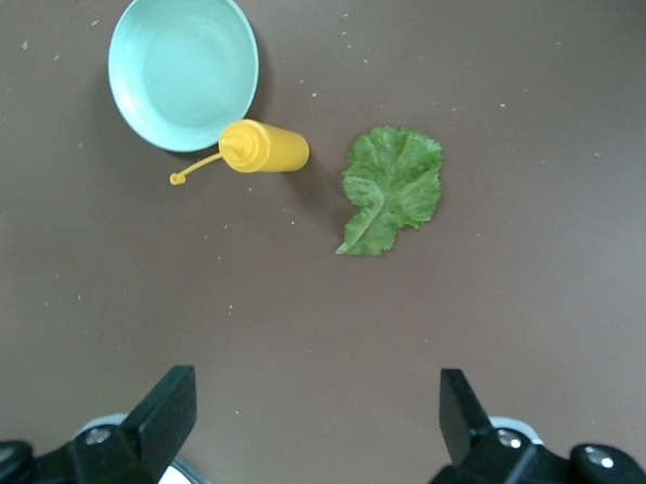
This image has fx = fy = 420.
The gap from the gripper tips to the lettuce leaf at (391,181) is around 34.8 centimetres.
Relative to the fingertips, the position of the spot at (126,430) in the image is lower.
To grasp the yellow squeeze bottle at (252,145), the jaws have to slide left.
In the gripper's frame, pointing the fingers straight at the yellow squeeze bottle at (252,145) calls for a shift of 7.2 centimetres to the left and 10.6 centimetres up.
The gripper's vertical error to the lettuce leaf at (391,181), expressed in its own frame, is 7.3 centimetres up.
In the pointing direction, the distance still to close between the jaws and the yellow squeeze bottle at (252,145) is 21.6 centimetres.
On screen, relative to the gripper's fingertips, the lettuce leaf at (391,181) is higher.
